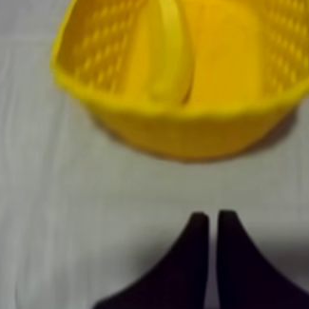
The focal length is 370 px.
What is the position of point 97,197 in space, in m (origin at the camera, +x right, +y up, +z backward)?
(-0.045, -0.033, -0.284)

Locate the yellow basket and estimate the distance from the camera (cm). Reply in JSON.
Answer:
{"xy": [201, 129], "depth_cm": 21.4}

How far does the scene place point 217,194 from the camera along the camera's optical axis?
0.904 feet

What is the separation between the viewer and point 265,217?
0.265m

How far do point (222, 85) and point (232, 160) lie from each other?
0.227 ft

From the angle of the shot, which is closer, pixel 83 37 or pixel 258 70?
pixel 83 37

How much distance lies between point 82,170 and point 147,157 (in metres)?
0.054

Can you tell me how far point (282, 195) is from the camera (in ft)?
0.885

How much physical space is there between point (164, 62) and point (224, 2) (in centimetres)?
10.0

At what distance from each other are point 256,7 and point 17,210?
28.0cm

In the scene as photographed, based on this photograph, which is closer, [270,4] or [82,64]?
[82,64]

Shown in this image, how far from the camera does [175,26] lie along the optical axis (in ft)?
1.036

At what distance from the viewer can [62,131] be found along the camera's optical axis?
1.014 ft

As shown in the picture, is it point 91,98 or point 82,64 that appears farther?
point 82,64

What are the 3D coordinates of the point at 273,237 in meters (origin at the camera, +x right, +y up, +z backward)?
(0.087, -0.062, -0.258)

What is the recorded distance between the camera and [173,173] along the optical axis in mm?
285

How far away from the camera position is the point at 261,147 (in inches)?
11.29

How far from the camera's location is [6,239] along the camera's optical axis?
0.278 metres
